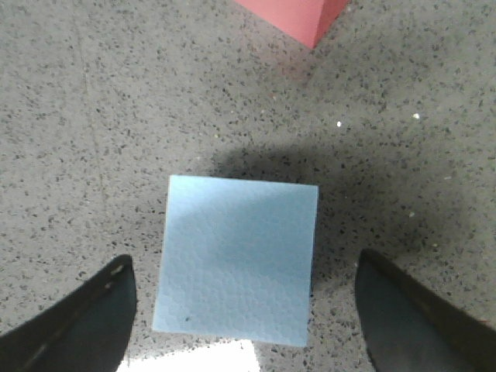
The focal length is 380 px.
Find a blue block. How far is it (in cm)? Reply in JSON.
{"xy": [236, 265], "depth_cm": 14.6}
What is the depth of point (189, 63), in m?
0.224
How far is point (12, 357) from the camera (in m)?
0.066
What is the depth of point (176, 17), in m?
0.228
